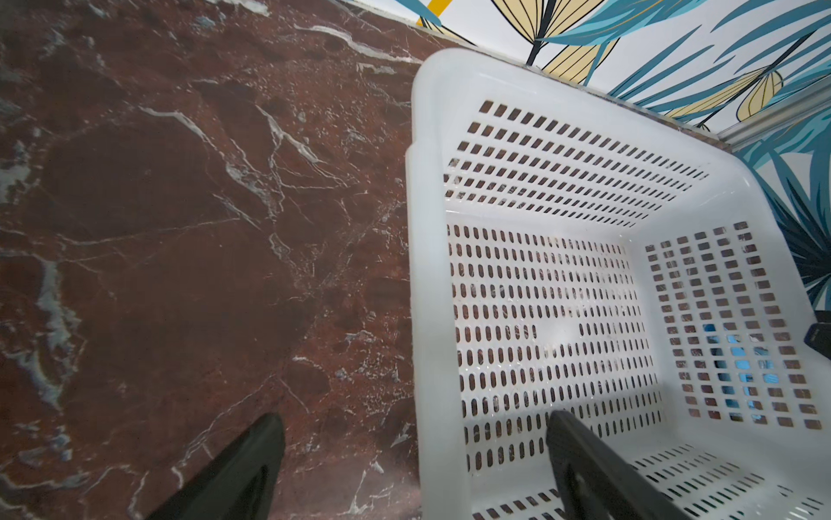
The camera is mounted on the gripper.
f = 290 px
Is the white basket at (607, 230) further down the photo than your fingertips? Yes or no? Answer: No.
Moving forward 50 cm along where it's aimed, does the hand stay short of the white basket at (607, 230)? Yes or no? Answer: no
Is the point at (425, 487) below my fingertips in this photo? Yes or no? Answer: Yes.
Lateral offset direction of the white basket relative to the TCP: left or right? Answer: Right.
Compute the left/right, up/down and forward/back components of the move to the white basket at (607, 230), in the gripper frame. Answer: Right 20.9 cm, then down 2.9 cm, then forward 23.2 cm.
